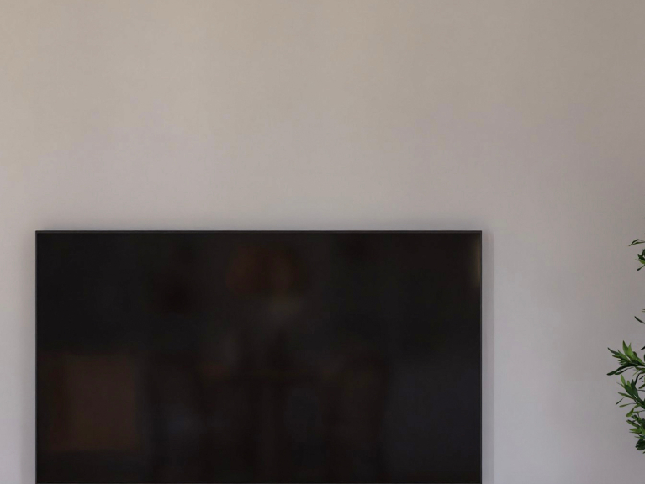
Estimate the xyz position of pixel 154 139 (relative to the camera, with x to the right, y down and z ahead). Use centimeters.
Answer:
(-58, -35, 327)

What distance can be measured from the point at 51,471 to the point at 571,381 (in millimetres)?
1784

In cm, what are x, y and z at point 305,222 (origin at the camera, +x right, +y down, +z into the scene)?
(-6, -7, 327)

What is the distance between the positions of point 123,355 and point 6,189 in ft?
2.29

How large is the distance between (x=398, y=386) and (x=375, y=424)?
0.15 metres

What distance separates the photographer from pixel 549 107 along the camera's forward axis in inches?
132

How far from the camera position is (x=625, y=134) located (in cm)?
335

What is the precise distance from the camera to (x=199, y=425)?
124 inches

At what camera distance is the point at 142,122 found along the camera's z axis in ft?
10.7

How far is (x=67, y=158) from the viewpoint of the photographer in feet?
10.7

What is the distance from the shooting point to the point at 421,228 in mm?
3291

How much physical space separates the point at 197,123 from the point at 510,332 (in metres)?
1.28

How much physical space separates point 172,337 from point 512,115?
4.52 feet

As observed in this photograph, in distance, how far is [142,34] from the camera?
3.30 m

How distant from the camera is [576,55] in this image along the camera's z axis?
11.0 ft

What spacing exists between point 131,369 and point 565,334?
1474 millimetres

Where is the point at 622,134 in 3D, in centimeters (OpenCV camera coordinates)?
(102, -36, 335)

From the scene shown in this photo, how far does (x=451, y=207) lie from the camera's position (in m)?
3.30
